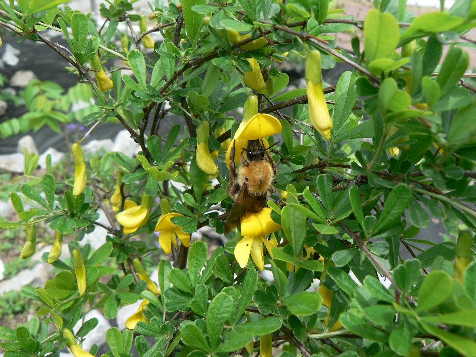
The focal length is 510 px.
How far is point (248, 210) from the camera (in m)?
0.146
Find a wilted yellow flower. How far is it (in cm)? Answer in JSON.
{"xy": [316, 95], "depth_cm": 12.2}
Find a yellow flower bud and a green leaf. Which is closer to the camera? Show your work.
Yellow flower bud: pixel (79, 170), depth ≈ 15.8 cm
Green leaf: pixel (218, 316), depth ≈ 11.5 cm
Comparison: 11.5 < 15.8
Closer: green leaf
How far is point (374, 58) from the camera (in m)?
0.103
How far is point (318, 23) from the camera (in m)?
0.113
